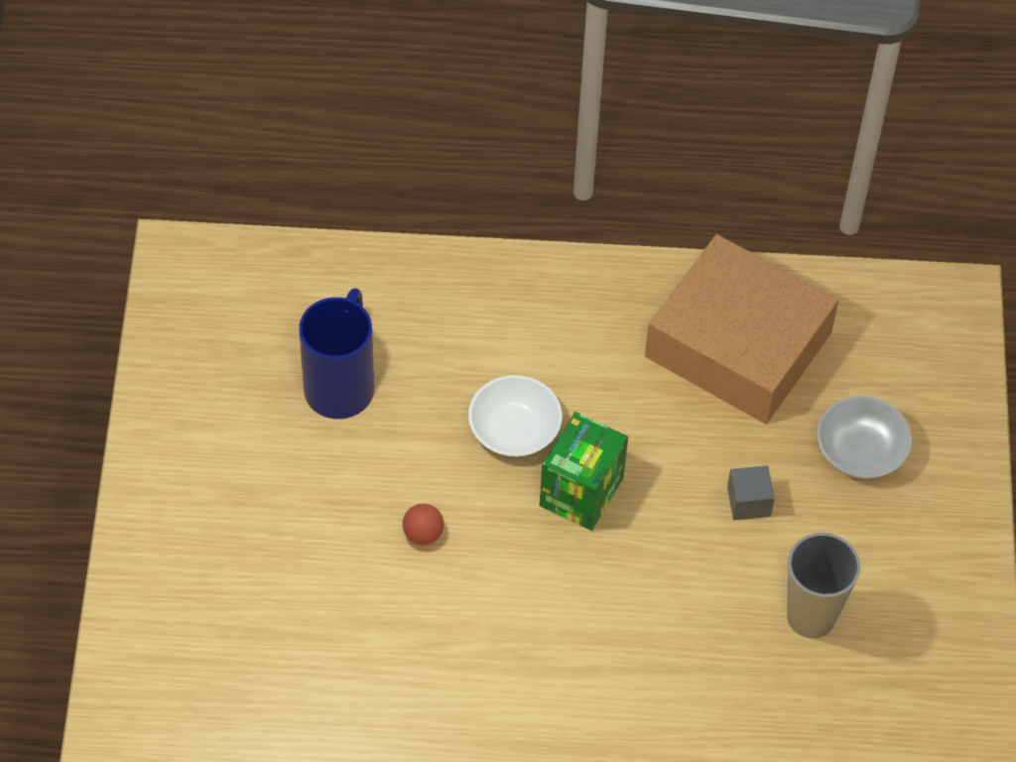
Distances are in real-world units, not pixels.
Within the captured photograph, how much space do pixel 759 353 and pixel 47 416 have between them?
136.3 centimetres

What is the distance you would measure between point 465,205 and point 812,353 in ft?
4.155

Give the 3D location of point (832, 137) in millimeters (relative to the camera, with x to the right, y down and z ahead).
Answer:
(469, -352, 4067)

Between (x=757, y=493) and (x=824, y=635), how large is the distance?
150 mm

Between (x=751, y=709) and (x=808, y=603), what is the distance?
116mm

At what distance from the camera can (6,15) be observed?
4150 millimetres

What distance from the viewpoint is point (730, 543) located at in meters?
2.704

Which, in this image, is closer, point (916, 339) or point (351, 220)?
point (916, 339)

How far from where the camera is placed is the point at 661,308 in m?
2.769

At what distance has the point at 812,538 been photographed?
2592 millimetres

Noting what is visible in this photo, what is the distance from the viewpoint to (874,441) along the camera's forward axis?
9.062 ft

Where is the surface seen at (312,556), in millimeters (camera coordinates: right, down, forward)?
(-187, 167, 2686)

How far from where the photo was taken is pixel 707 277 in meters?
2.789

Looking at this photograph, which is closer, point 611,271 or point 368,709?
point 368,709

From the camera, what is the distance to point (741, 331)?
275.6cm

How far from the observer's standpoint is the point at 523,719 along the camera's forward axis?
8.537 feet

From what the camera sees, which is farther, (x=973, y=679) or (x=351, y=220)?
(x=351, y=220)

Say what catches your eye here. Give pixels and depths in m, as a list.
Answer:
- cube (750, 492): 2.691 m
- bowl (864, 437): 2.764 m
